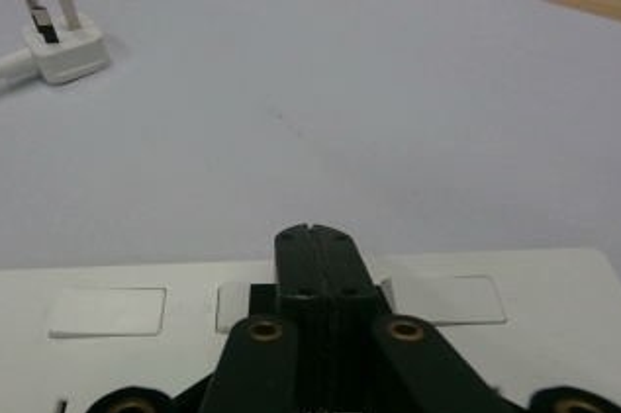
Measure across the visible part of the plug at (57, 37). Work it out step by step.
True span ≈ 3.4 cm
Edges: (29, 47), (94, 26)
Apparent span = √((94 − 29)² + (47 − 26)²) = 68 px
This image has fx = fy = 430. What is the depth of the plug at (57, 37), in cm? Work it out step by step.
Distance from the camera = focal length × true span / apparent span = 430 × 3.4 / 68 = 21.5 cm
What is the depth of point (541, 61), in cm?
21.2
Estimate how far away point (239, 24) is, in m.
0.249
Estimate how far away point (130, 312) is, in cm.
11.2
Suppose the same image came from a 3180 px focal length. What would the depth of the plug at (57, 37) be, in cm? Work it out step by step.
Distance from the camera = focal length × true span / apparent span = 3180 × 3.4 / 68 = 159.0 cm
